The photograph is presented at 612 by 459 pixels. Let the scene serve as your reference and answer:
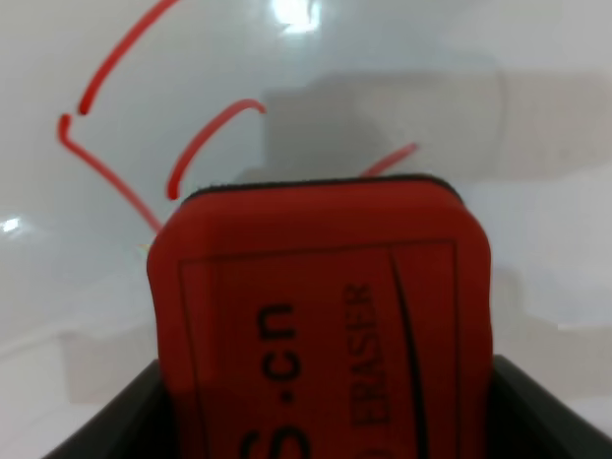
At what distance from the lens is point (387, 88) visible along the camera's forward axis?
0.551 feet

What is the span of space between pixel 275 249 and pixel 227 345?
0.054ft

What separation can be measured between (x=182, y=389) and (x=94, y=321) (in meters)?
0.102

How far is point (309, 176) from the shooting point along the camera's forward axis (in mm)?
176

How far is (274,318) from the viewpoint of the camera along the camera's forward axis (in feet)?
0.302

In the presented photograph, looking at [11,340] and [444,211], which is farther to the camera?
[11,340]

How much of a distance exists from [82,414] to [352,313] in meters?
0.137

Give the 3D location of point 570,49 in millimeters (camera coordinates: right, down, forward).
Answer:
(72, -49, 165)

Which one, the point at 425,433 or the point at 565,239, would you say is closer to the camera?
the point at 425,433

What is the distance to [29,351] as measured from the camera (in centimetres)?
18.8

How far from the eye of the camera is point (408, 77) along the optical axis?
167 millimetres

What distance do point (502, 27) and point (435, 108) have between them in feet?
0.089

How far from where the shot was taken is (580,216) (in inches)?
6.97

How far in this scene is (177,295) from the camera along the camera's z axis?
0.298 ft

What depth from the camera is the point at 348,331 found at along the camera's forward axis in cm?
9.3

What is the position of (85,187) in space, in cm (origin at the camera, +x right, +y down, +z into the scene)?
(-6.4, -1.2, 17.4)

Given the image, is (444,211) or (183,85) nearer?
(444,211)

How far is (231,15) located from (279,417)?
11.1cm

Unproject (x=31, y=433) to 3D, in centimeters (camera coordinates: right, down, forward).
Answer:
(-8.9, 6.6, 19.6)

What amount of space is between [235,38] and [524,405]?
120mm

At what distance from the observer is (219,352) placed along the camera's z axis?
0.092 metres
